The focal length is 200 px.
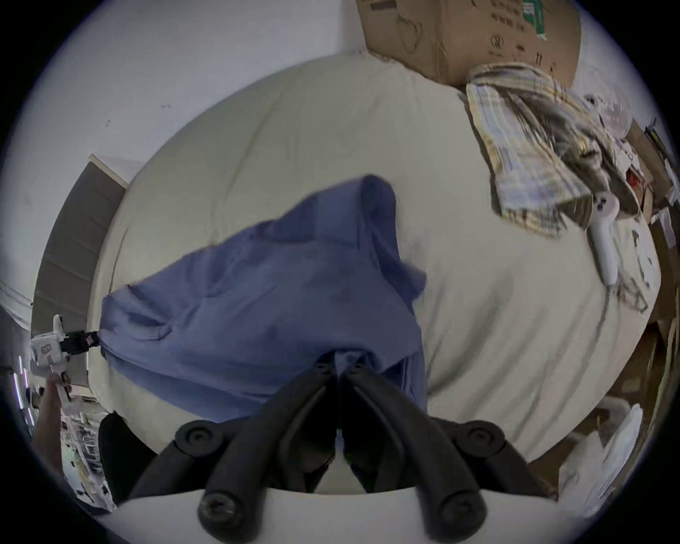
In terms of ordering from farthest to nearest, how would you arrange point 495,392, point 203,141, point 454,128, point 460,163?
point 203,141
point 454,128
point 460,163
point 495,392

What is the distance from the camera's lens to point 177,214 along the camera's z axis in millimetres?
273

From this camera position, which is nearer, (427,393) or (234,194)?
(427,393)

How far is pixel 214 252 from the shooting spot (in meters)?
0.203

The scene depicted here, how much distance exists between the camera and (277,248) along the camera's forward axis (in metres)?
0.184

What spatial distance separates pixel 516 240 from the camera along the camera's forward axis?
0.142 m

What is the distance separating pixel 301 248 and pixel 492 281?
17.1cm

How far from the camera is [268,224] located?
201 millimetres

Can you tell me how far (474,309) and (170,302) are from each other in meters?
0.337

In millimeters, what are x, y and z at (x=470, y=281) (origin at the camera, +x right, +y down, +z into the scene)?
(108, 8, 144)

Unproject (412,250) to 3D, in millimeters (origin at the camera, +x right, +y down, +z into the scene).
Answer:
(62, -19, 163)

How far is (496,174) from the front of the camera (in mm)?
160

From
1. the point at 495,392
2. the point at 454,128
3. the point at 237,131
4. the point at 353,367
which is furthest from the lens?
the point at 237,131

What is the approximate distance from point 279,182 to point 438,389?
0.267 meters

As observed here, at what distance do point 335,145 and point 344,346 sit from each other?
0.778 ft

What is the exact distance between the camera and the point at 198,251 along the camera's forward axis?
0.215 metres

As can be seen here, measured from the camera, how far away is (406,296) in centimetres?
15.1

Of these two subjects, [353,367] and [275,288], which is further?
[275,288]

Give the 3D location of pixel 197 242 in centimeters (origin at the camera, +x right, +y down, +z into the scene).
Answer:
(-19.5, -4.0, 22.8)

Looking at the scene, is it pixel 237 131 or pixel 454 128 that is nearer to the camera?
pixel 454 128

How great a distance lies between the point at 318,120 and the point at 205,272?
0.919ft

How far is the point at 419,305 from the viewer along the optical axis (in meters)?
0.148

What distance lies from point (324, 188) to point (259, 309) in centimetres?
13.8
